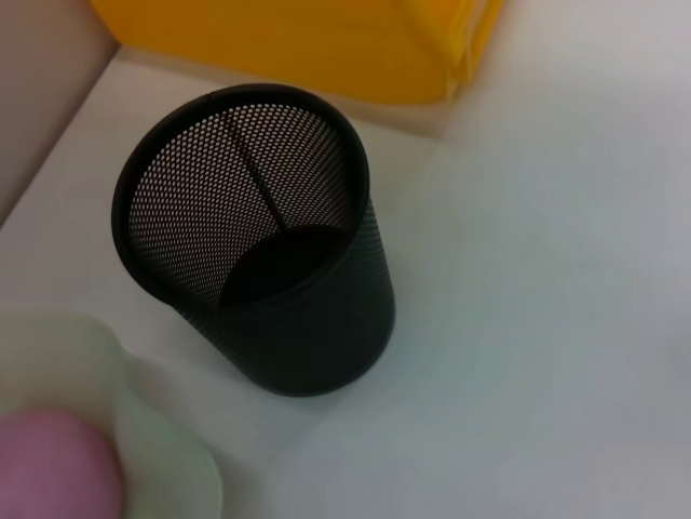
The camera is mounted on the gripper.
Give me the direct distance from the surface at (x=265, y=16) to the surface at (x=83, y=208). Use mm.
138mm
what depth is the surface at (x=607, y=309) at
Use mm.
275mm
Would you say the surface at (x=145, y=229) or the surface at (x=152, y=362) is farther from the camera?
The surface at (x=152, y=362)
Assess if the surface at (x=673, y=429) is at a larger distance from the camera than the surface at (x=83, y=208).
No
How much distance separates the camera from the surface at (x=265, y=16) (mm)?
305mm
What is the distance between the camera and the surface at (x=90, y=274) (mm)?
329mm
